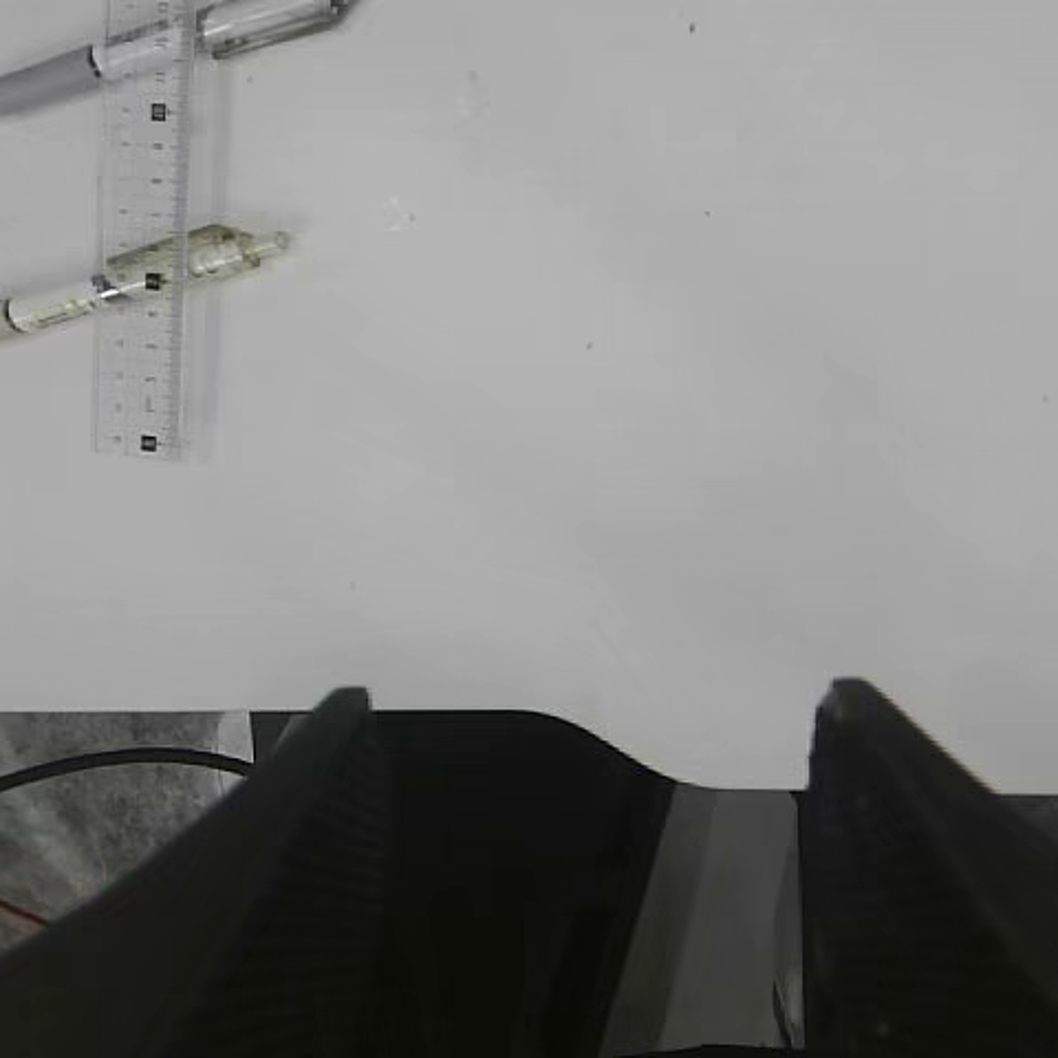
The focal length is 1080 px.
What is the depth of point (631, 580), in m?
0.329
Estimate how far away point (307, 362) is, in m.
0.341
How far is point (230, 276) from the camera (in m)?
0.341
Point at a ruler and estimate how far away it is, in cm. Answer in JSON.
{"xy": [146, 104], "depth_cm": 32.7}
